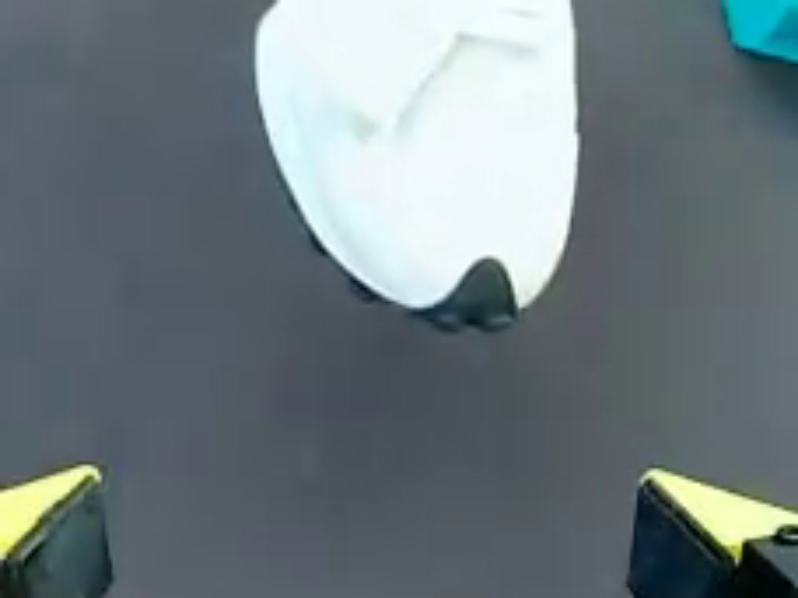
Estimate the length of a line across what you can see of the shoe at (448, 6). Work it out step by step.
Real size ≈ 10.2 cm
Opposite edges: (271, 6), (568, 6)
Size in the image = 568 - 271 = 297 px
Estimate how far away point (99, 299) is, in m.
0.38
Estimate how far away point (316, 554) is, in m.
0.34
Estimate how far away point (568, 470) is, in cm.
37.1
